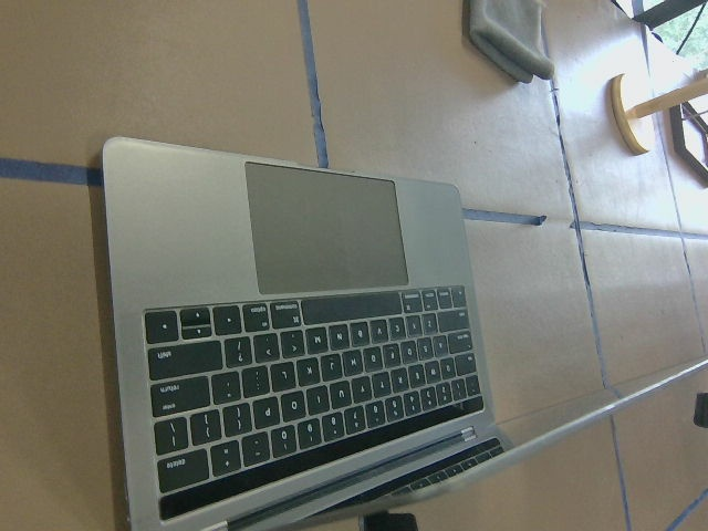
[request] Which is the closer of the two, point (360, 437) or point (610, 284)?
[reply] point (360, 437)
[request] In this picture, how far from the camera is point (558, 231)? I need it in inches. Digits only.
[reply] 23.7
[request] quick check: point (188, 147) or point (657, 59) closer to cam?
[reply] point (188, 147)
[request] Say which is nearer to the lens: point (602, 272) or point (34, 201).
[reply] point (34, 201)
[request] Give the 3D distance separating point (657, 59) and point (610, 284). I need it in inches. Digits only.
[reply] 23.7
